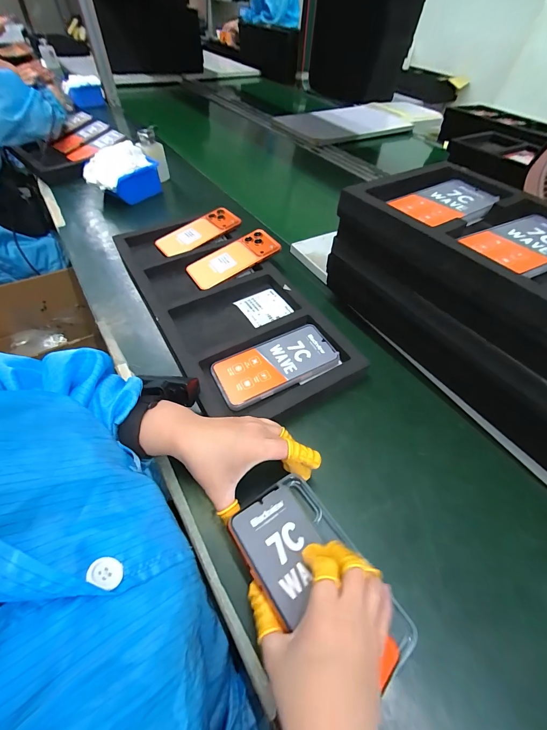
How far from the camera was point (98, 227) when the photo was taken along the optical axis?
650 millimetres

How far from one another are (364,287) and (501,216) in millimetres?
178

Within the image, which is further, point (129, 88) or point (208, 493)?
point (129, 88)

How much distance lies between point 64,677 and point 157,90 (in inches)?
72.18

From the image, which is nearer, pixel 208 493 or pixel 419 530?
pixel 208 493

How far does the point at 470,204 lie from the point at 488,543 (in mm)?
398

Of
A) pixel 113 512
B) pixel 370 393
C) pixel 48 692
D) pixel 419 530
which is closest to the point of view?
pixel 48 692

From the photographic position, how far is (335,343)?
16.78 inches

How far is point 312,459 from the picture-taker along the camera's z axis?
28.8 centimetres

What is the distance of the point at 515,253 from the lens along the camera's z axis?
324 millimetres

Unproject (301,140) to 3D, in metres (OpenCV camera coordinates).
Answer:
(0.093, -0.751, 1.006)

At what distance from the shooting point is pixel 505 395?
325 mm

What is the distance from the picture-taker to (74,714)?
0.139 m

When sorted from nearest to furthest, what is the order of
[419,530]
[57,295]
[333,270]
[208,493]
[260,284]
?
1. [208,493]
2. [419,530]
3. [333,270]
4. [260,284]
5. [57,295]

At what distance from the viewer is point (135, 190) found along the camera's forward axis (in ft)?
2.216

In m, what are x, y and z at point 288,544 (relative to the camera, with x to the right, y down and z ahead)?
(0.013, 0.160, 0.268)

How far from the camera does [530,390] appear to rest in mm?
296

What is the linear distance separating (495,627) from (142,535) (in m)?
0.311

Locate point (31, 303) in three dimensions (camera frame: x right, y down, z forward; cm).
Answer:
(-75.4, -19.0, 93.7)

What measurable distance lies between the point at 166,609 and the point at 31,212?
1.117 metres

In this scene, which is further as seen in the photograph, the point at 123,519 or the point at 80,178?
the point at 80,178

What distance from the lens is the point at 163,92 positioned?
1.304 meters

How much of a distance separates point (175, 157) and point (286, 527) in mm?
1013
